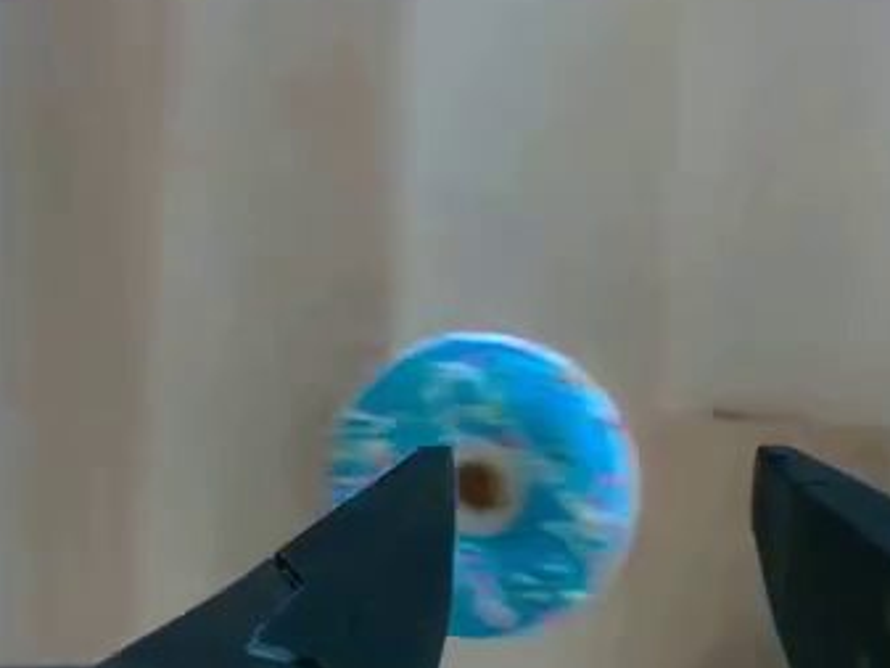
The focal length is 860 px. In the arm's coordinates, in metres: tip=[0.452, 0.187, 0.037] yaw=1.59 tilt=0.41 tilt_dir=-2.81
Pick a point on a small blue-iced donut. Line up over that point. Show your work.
Small blue-iced donut: pixel (481, 487)
Spot straight below the gripper: (628, 472)
Gap right in the image ~ -0.022 m
Gap up in the image ~ -0.003 m
Image right, in the arm's axes = (cos(yaw), sin(yaw)) = (cos(1.59), sin(1.59)) = (-0.019, 1.000)
Image up, in the arm's axes = (-sin(yaw), cos(yaw)) = (-1.000, -0.019)
Move = gap right * image right + gap up * image up = -0.022 * (-0.019, 1.000) + (-0.003) * (-1.000, -0.019) = (0.003, -0.022) m
Target = tip + move = (0.452, 0.187) + (0.003, -0.022) = (0.455, 0.165) m
Length of the move = sqrt(0.003**2 + (-0.022)**2) = 0.022 m
Lined up before the move (within 0.02 m)? 0.022 >= 0.02, so no
